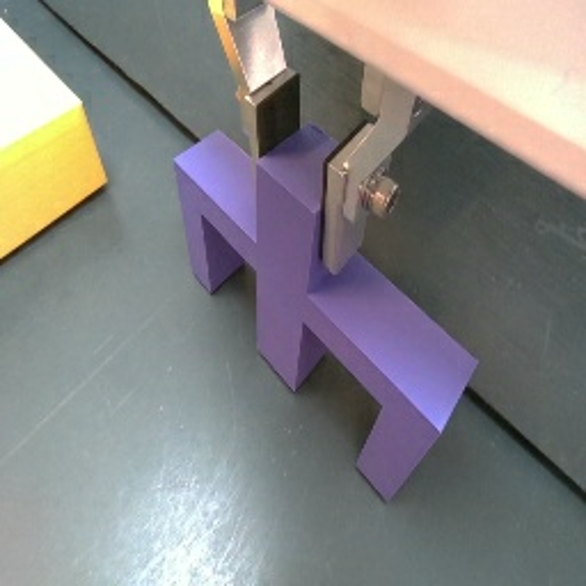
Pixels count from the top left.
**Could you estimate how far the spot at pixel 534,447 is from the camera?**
~0.196 meters

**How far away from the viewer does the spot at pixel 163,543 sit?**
~0.166 meters

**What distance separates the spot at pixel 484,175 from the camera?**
~0.194 meters

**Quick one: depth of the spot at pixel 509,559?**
~0.171 meters

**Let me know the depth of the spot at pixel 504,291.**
~0.192 meters

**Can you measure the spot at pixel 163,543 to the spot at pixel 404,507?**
~0.118 meters

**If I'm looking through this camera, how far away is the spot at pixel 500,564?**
~0.170 meters

